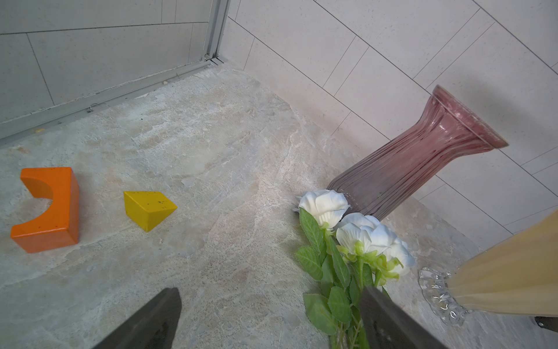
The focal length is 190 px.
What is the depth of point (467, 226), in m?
0.570
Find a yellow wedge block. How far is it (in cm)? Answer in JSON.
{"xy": [150, 207], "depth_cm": 18.1}
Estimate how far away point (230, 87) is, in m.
0.428
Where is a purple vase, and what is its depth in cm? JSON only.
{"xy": [450, 133], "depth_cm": 22.7}
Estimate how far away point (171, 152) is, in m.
0.268
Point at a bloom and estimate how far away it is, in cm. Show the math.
Position in the image: (326, 204)
Endpoints: (311, 191), (340, 219)
Size in the image = √((340 − 311)² + (219 − 191)²) = 40 px
Physical size ≈ 5.6 cm
Depth = focal length × physical size ÷ size in the image = 190 × 5.6 ÷ 40 = 26.6 cm
